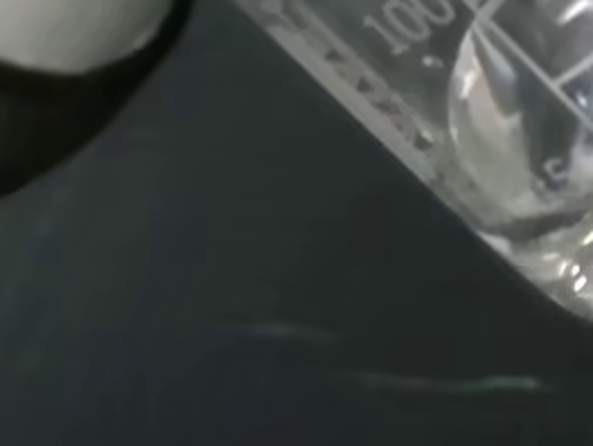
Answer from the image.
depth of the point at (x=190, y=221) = 52.1 centimeters
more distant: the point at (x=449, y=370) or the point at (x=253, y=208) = The point at (x=253, y=208)
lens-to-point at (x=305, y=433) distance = 39.5 centimeters
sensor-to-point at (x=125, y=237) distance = 54.2 centimeters
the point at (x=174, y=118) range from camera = 59.6 centimeters
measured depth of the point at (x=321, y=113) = 52.5 centimeters
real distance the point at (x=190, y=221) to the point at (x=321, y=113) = 6.5 centimeters
